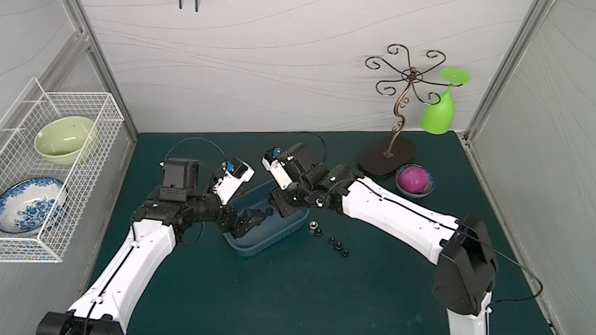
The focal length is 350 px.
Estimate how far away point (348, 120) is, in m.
1.204
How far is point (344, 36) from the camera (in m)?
0.971
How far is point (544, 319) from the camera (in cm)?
85.1
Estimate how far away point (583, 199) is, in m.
0.803
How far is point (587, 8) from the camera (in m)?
0.802
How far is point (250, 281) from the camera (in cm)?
91.0
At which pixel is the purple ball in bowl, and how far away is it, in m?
(415, 181), 1.022 m
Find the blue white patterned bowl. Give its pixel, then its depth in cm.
(27, 206), 65.4 cm
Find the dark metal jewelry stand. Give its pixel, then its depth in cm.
(382, 160), 115.9 cm
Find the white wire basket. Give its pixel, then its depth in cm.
(25, 194), 64.8 cm
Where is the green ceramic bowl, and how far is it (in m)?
(61, 141), 0.729 m
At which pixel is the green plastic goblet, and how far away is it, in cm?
(436, 119), 97.3 cm
